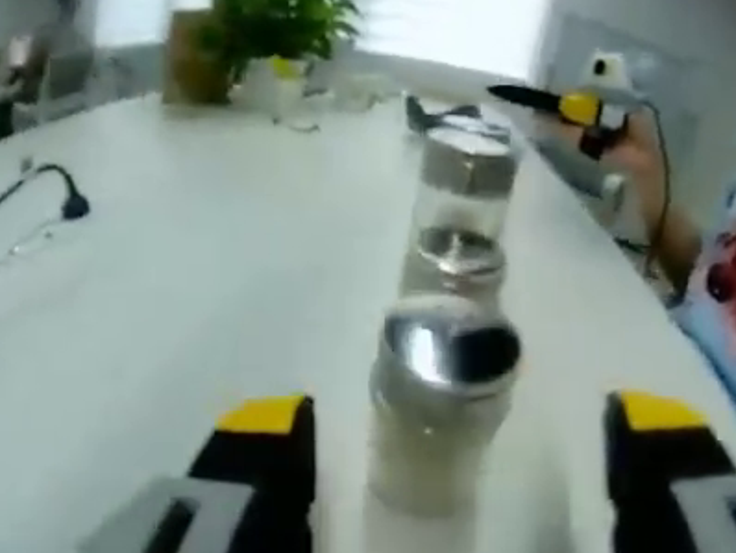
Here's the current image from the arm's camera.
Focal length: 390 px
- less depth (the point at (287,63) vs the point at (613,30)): point at (287,63)
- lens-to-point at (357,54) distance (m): 2.16
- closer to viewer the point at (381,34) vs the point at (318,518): point at (318,518)
